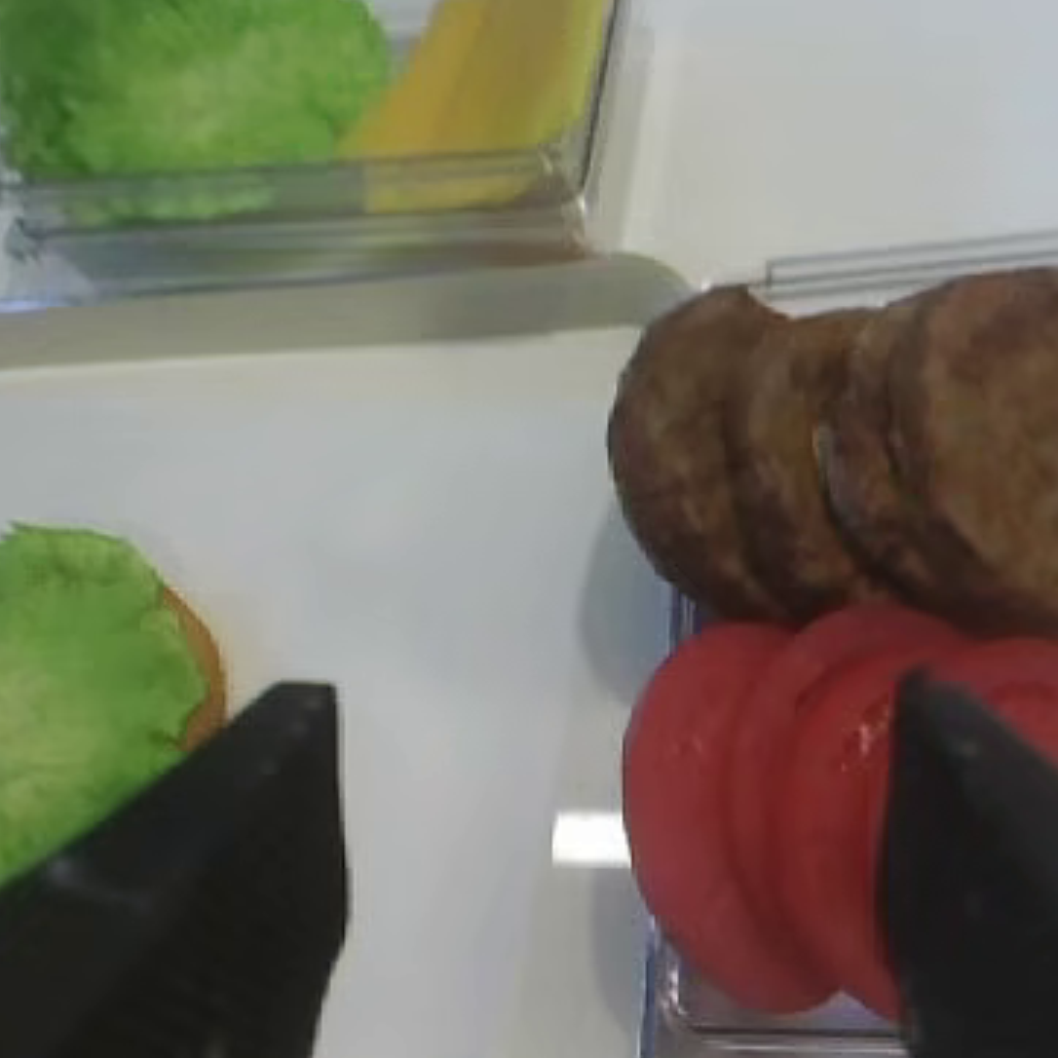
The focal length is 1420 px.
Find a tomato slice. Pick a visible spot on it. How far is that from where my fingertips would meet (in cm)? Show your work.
Where the fingertips would meet: pixel (610, 789), depth: about 12.2 cm
Tomato slice: pixel (676, 758), depth: about 30.4 cm
Ahead = object depth - fingertip depth = 30.4 - 12.2 = 18.2 cm
Right of the fingertips: about 1.3 cm
Down from the fingertips: about 3.1 cm
Total distance = sqrt(ahead^2 + right^2 + down^2) = sqrt(18.2^2 + 1.3^2 + 3.1^2) = 18.5 cm
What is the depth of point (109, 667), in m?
0.394
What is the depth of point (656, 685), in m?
0.310
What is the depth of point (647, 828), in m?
0.297
